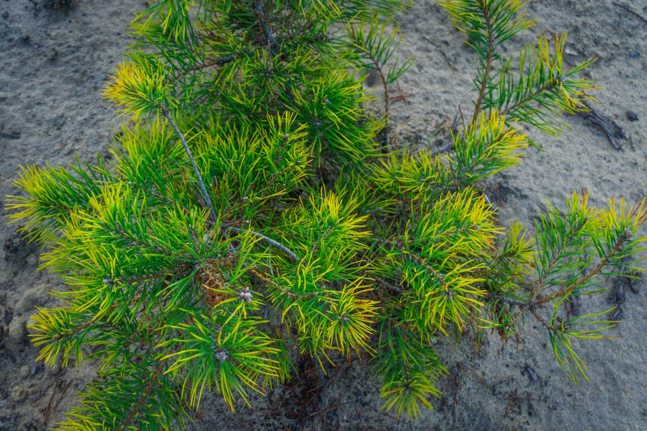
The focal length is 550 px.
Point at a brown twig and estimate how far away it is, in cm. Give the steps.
Pixel: (603, 125)
Opposite edges: (582, 103), (622, 146)
Span in pixels = √((622 - 582)² + (146 - 103)²) = 59 px
Physical span ≈ 7.0 cm
Distance from the camera = focal length × physical span / span in pixels = 550 × 7.0 / 59 = 65.3 cm
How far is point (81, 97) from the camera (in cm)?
65.8
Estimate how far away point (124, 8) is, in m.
0.720
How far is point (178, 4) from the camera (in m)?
0.385
